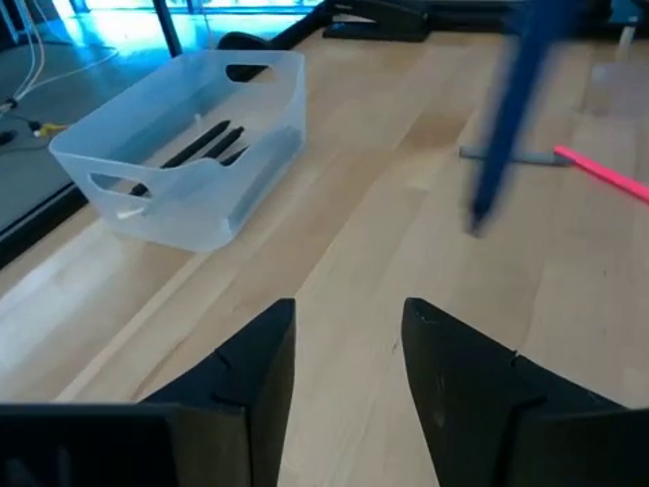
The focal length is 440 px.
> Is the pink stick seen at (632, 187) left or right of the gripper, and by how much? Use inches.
9.0 in to the right
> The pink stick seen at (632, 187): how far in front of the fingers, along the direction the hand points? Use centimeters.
22.3 cm
